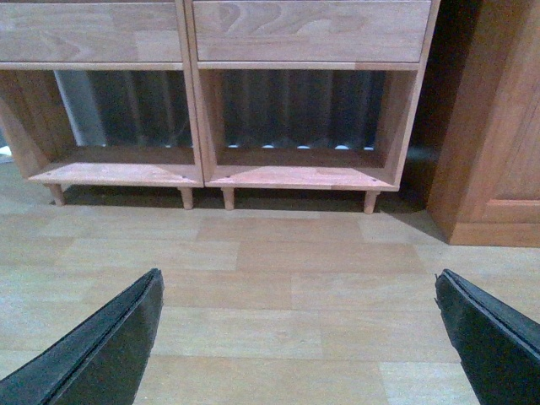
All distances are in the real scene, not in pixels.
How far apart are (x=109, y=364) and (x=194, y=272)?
2.789 feet

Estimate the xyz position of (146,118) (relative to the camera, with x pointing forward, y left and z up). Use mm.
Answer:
(1208, 446, 317)

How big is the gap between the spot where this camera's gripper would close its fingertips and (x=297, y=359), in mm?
644

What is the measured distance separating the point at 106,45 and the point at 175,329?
698 mm

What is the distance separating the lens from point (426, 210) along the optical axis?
3.653ft

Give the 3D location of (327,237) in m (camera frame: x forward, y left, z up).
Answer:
(1.016, -0.174, -0.094)

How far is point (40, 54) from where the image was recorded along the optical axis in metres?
0.832

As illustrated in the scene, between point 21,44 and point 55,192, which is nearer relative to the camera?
point 21,44

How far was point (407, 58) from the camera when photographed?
79.7 centimetres

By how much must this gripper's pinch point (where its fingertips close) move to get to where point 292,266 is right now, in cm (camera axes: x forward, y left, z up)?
(81.0, -5.3, -14.0)

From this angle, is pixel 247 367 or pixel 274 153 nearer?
pixel 247 367

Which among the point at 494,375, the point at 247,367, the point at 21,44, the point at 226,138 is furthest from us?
the point at 226,138

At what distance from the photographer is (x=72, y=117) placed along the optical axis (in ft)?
3.996

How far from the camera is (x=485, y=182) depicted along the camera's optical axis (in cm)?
85.7

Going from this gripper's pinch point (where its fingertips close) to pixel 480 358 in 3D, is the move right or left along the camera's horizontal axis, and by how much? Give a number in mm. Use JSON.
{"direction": "right", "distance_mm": 44}

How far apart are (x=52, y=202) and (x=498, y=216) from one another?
1.421 m

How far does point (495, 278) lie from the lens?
862 millimetres

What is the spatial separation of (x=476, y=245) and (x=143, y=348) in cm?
108.3

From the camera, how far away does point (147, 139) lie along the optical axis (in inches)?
49.49

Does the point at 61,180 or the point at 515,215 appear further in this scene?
the point at 61,180

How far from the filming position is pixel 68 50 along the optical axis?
0.824 m

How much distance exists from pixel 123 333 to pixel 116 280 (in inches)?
34.91

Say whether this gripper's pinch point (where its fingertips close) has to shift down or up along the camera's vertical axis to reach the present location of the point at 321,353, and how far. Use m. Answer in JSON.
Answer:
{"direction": "down", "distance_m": 0.279}

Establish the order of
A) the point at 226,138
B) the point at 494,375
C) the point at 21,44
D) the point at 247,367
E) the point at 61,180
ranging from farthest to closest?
the point at 226,138 > the point at 61,180 > the point at 21,44 > the point at 247,367 > the point at 494,375

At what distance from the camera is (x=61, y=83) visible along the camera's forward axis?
1.149 meters

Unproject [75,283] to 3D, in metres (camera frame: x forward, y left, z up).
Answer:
(0.861, 0.502, -0.198)

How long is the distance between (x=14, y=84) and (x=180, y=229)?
64.9cm
